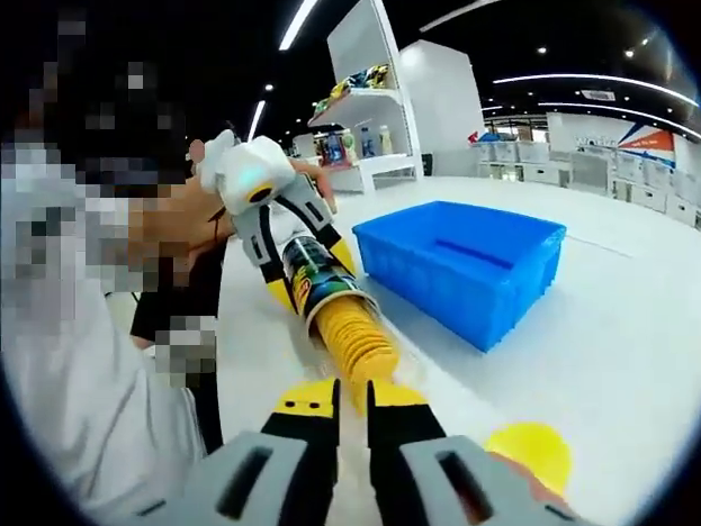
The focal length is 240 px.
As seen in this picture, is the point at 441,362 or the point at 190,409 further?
the point at 190,409

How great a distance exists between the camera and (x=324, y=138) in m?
1.322

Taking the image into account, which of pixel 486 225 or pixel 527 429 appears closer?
pixel 527 429

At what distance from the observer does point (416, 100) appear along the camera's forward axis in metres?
2.331

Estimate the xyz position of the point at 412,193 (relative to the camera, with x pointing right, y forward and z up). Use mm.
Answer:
(241, 881, 272)

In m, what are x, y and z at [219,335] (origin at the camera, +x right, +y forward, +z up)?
(-0.178, 0.276, -0.098)

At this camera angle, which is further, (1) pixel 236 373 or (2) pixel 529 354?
(1) pixel 236 373

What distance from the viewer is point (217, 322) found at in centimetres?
31.2

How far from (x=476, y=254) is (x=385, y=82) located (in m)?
1.195

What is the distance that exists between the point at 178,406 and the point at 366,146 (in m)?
1.506

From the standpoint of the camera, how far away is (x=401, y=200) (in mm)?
793

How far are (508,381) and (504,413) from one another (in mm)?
29

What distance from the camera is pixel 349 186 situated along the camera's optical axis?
1.201m

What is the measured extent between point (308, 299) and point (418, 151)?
1203 millimetres

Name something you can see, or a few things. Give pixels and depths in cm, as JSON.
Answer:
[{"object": "shelf", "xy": [358, 107], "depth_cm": 112.5}, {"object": "chips", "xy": [352, 343], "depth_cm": 14.9}, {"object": "container", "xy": [313, 289], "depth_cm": 20.8}]

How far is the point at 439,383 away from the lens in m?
0.156

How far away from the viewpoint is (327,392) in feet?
0.284

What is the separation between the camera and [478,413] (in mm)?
121
